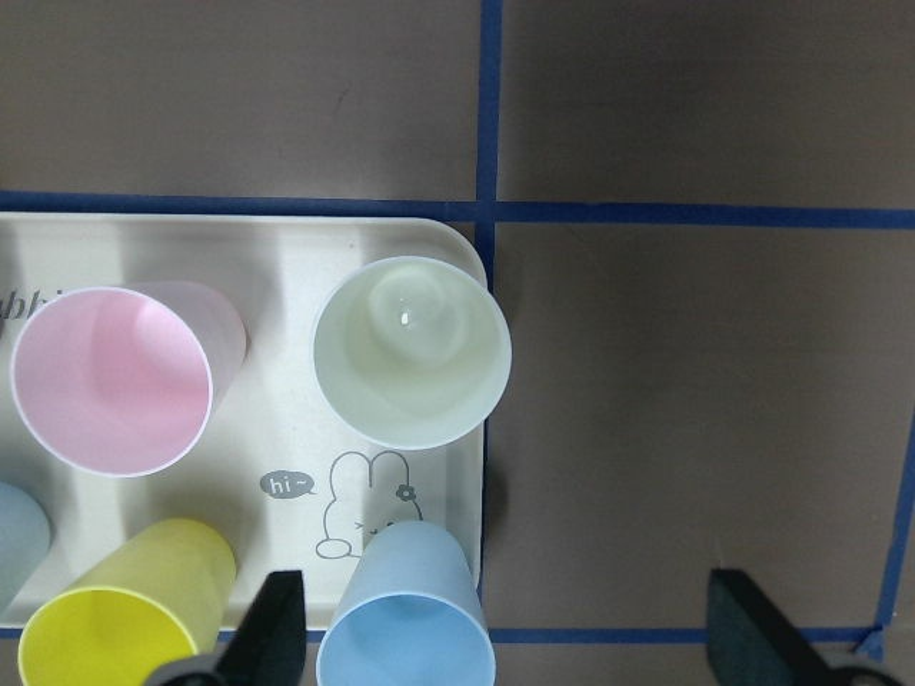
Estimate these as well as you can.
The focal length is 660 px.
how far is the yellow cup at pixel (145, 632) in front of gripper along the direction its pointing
6.3 inches
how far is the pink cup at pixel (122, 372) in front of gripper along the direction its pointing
5.9 inches
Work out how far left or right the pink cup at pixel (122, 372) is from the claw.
6.7 inches left
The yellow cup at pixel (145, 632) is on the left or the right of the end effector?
Left
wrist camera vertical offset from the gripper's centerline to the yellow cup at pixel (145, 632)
4.2 inches down
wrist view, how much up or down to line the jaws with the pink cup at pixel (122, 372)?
1.1 inches up
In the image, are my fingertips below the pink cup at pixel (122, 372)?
Yes
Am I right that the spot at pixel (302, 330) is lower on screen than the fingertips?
No
